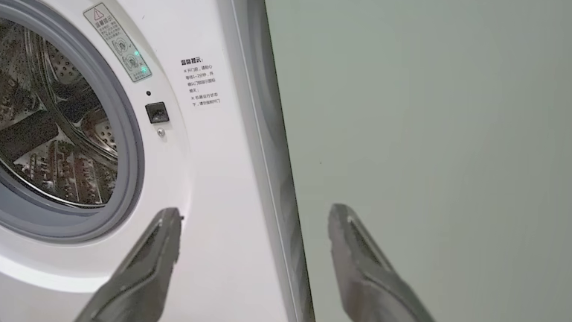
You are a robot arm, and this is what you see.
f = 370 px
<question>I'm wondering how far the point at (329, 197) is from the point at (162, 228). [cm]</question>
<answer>32.4 cm</answer>
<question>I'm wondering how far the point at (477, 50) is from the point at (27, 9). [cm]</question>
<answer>43.0 cm</answer>
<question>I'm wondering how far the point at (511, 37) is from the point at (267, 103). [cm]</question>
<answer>21.9 cm</answer>
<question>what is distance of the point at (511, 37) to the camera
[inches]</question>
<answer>12.5 in</answer>
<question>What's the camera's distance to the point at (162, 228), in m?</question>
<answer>0.091 m</answer>
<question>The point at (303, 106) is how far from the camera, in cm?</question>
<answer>35.7 cm</answer>
